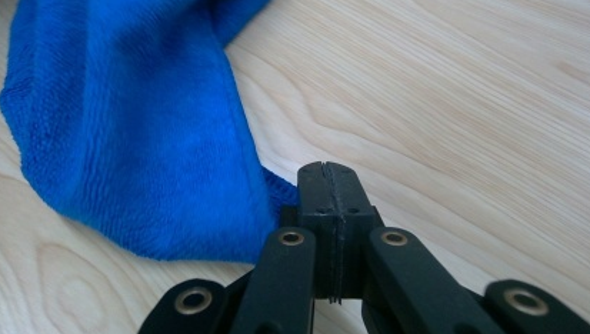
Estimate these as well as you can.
Operator: How far is it from pixel (99, 230) over to pixel (457, 114)? In inches, please. Number only.
Robot: 6.5
Operator: Does pixel (322, 307) appear deeper in the image than pixel (457, 114)? True or false?
Robot: false
Operator: distance from pixel (127, 167) to pixel (189, 64)? In inches, please. Number only.
Robot: 2.6
Operator: distance camera pixel (127, 167)
In inches, please. Number only.
Robot: 4.9
Operator: Can you measure pixel (322, 307) to pixel (47, 130)? In inches, please. Number only.
Robot: 5.4
Operator: Which one is closer up, pixel (189, 64) or pixel (99, 230)?
Robot: pixel (99, 230)
Operator: Distance of pixel (390, 186) from the lens? In inches, please. Number only.
Robot: 5.2
